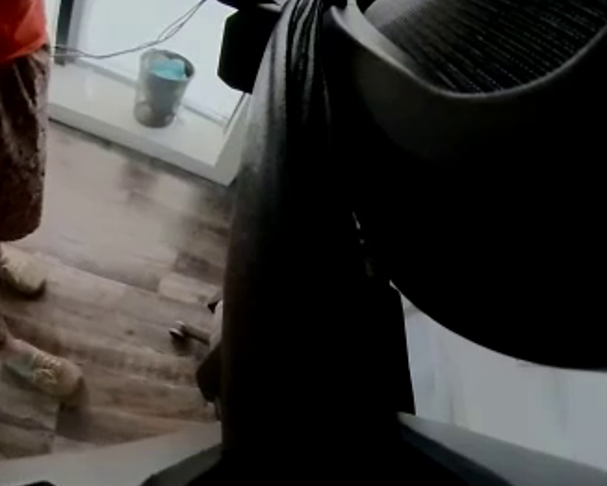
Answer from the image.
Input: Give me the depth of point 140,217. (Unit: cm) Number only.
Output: 102.7
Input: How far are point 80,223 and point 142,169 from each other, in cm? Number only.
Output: 35.5
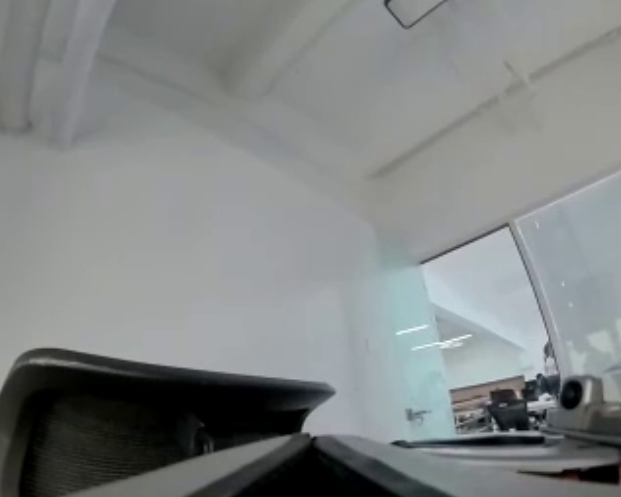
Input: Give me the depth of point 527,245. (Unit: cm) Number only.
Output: 219.9
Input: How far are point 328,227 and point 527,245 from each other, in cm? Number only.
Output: 171.5
